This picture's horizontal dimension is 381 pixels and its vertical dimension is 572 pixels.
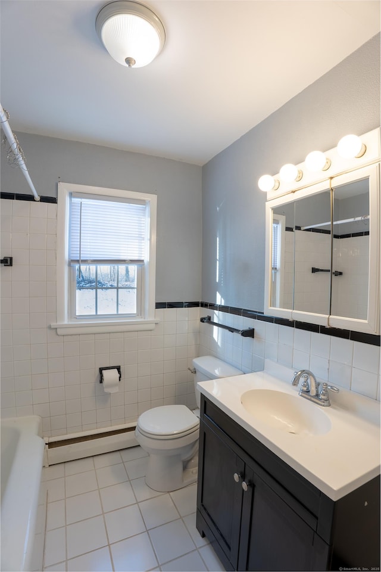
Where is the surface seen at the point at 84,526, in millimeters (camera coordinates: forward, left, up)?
(1559, 617, -1402)

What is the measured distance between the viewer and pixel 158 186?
7.81ft

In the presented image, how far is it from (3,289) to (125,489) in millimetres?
1650

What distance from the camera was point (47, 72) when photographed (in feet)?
4.60

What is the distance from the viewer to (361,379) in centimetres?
118

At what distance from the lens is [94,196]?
219cm

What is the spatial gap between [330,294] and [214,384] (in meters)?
0.76

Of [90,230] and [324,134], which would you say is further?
[90,230]

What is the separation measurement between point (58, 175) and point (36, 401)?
1.75 m

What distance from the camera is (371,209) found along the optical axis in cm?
112

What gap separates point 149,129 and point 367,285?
1746mm

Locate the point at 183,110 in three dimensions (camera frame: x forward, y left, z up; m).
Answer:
(1.71, 0.04, 1.12)

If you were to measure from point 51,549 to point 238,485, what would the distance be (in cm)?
111

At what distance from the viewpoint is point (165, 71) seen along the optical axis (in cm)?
137

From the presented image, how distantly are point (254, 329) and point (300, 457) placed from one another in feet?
3.23

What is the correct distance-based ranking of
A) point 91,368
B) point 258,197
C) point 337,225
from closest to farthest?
point 337,225, point 258,197, point 91,368

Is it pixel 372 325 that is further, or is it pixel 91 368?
pixel 91 368

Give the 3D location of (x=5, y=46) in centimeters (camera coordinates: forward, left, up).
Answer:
(124, 86, 111)

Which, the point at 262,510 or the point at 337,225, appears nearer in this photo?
the point at 262,510

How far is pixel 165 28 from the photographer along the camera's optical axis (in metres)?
1.13

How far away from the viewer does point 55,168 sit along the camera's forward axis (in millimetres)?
2047

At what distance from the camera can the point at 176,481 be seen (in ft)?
6.04

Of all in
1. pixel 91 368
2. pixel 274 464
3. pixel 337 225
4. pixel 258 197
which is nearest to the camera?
pixel 274 464
